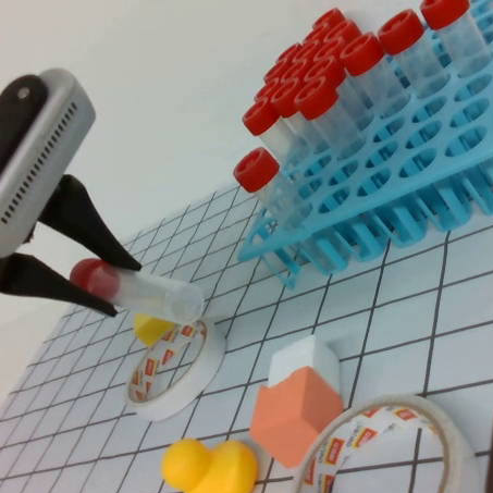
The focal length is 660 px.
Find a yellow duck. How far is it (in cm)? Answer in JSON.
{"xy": [214, 478], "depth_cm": 36.4}
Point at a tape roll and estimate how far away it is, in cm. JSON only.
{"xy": [156, 397], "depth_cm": 48.9}
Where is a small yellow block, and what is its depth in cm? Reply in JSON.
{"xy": [149, 329], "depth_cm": 56.4}
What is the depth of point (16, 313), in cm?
106.9
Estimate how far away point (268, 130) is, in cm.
51.5
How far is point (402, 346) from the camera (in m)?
0.373
